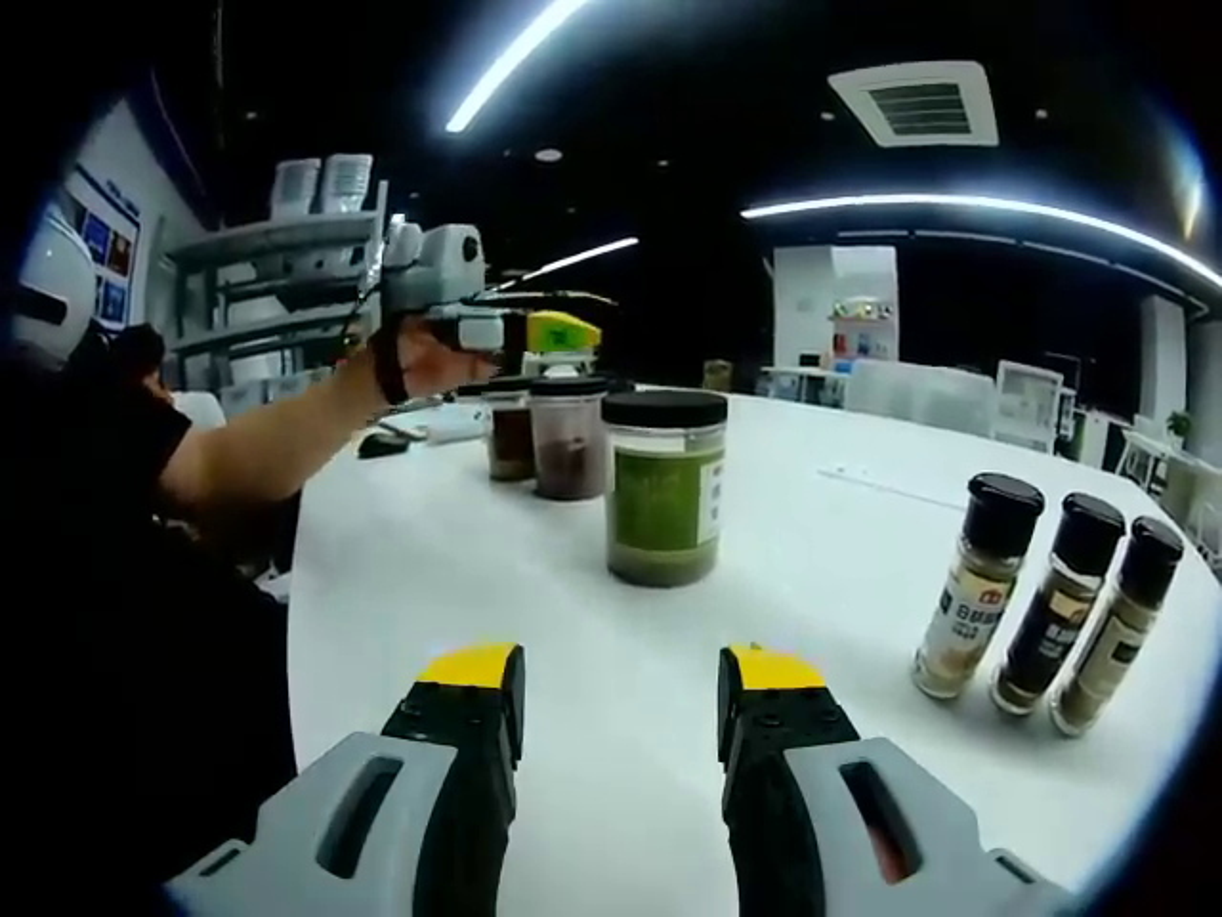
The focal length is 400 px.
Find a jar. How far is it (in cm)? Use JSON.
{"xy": [669, 434], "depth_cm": 23.0}
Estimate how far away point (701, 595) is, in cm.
24.9
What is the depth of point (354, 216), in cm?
152.6
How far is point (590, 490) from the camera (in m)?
0.419
